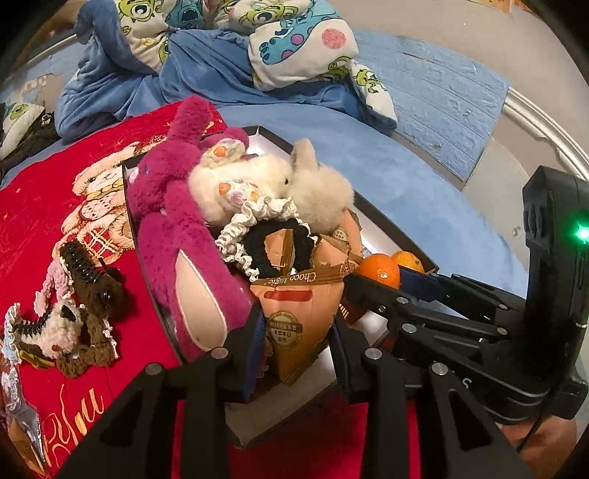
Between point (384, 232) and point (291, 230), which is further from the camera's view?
point (384, 232)

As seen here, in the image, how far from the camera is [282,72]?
0.52 m

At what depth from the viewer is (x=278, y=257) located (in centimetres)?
14.6

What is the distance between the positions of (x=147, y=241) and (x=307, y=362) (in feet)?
0.42

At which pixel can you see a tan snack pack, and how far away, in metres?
(295, 317), 0.097 metres

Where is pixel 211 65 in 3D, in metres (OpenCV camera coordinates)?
(-0.258, -0.573, 0.481)

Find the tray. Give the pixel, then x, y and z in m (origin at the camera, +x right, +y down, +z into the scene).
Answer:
(387, 225), at (0.092, -0.026, 0.212)

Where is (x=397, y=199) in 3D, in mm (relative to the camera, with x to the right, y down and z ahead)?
(159, -80, 318)

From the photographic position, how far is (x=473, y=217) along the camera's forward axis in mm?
350

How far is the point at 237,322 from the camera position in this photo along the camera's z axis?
0.333 feet

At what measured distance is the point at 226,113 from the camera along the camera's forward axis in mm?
480

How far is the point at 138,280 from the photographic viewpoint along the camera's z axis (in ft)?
0.52

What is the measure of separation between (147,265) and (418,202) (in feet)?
1.23

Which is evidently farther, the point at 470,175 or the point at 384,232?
the point at 470,175

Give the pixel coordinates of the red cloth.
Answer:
[37, 192]

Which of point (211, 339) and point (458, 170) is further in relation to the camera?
point (458, 170)

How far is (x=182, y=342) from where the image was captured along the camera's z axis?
10.2 cm

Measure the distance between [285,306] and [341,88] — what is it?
2.644ft

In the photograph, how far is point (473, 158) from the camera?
1.520ft

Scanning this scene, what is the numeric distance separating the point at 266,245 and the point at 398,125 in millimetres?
769
